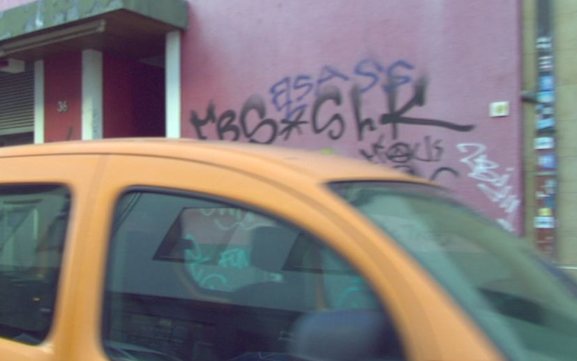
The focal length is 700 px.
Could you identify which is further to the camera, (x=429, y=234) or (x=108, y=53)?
(x=108, y=53)

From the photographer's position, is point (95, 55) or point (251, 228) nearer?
point (251, 228)

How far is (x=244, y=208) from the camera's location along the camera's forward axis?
6.42 ft

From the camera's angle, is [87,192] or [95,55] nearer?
[87,192]

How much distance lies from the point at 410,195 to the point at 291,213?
340mm

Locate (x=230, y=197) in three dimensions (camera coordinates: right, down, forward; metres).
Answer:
(-0.16, 0.05, 1.99)

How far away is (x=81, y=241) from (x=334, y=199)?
9.13ft

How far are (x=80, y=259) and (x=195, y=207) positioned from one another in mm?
2374

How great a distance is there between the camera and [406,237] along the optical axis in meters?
1.69

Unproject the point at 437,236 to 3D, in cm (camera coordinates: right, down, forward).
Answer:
(35, 13, 178)

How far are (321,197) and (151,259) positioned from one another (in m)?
2.26

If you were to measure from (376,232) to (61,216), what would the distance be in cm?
95

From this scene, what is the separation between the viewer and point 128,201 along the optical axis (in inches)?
84.2

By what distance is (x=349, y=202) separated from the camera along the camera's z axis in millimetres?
1717

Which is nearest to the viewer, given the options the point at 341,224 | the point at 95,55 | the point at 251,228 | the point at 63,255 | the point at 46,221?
the point at 341,224

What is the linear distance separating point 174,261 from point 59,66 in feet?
15.8

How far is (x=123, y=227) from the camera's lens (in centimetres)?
209

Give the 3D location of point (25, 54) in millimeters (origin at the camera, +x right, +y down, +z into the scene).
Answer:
(-2994, -1424, 7640)

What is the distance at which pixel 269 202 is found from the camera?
192cm

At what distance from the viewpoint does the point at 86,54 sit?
301 inches

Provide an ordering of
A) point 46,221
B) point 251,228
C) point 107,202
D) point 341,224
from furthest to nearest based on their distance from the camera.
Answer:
point 46,221
point 107,202
point 251,228
point 341,224

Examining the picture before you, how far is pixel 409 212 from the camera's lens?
1.84 meters

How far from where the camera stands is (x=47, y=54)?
792 cm
